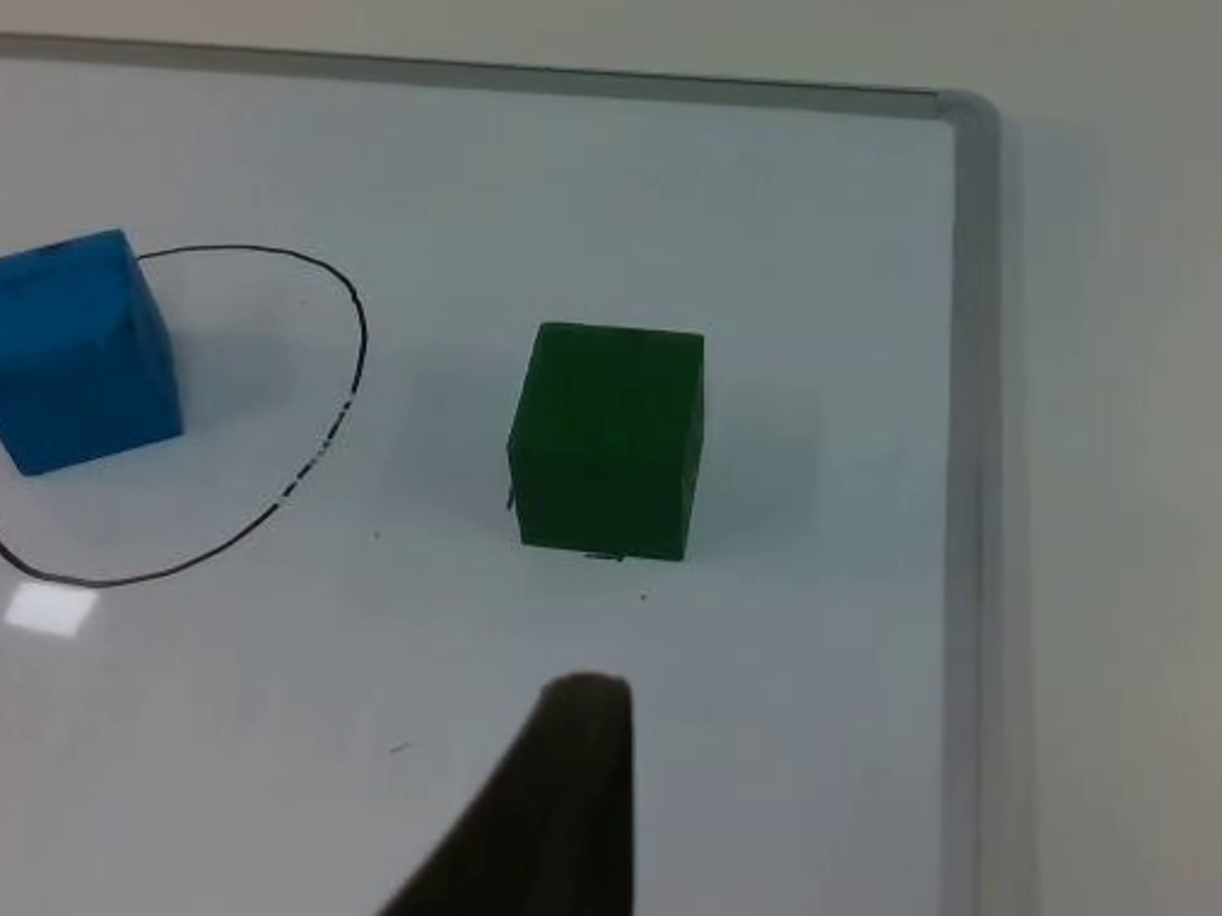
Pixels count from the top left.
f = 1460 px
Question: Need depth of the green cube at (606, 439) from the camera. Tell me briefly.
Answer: 39.5 cm or so.

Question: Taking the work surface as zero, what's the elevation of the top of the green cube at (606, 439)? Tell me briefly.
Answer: Its top is 5.3 cm up.

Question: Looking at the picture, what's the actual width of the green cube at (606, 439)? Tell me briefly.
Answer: Around 5.2 cm, I'd say.

